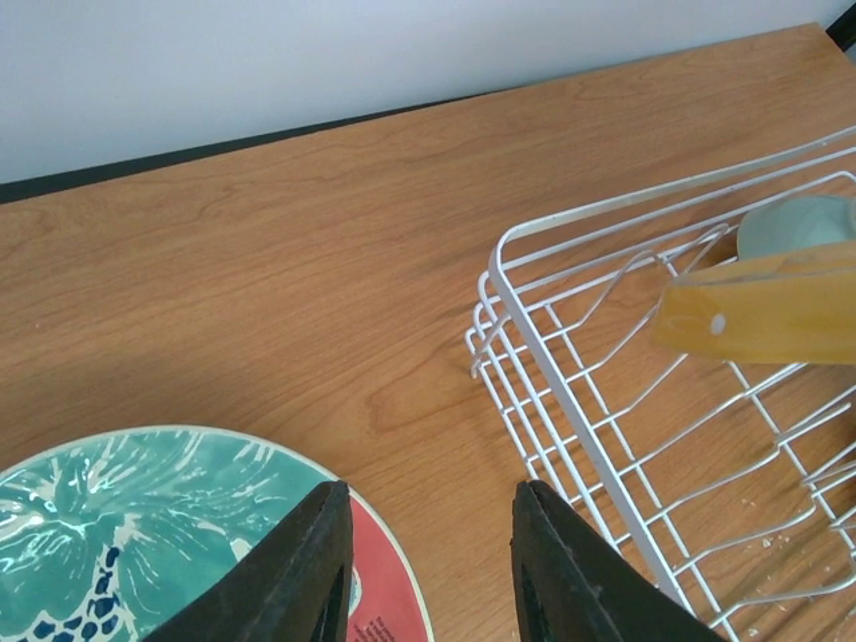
gripper lateral delta to the small teal bowl near (800, 221) (centimetres) ... 25.7 to the right
distance from fingertips to the dish rack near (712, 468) (centimetres) ... 32.0
remaining stroke from the jaw tips to the small teal bowl near (800, 221) (centimetres) ... 28.8
